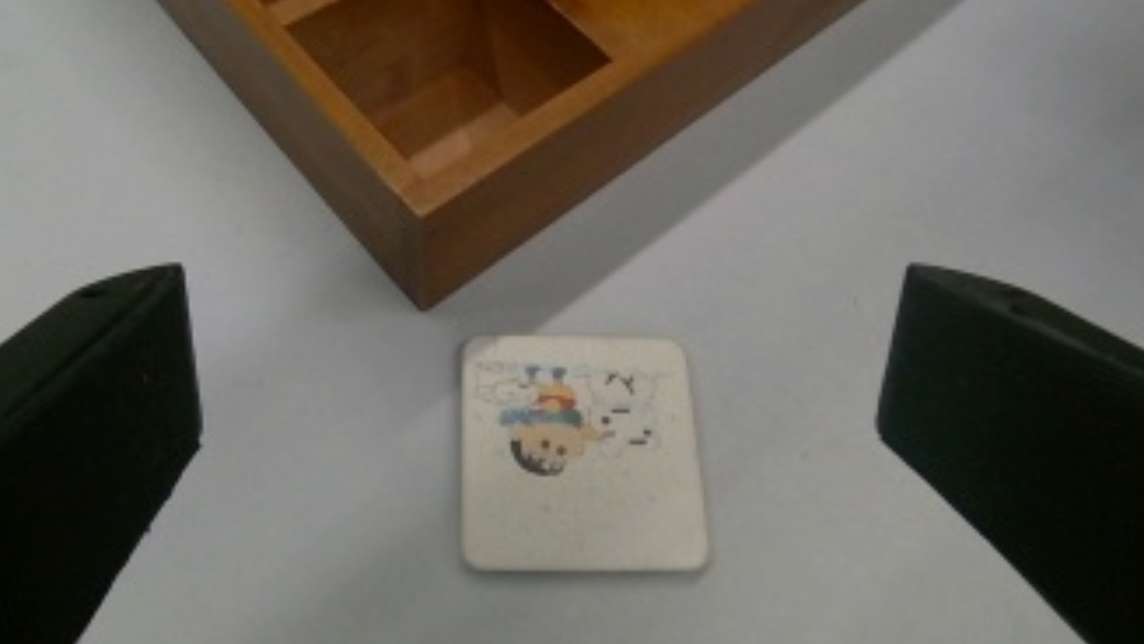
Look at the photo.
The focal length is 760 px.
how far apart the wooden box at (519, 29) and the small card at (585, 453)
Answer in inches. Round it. approx. 4 inches
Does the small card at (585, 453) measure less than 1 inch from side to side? no
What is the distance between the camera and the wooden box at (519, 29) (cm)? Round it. approx. 20 centimetres
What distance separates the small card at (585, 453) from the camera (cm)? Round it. approx. 18 centimetres
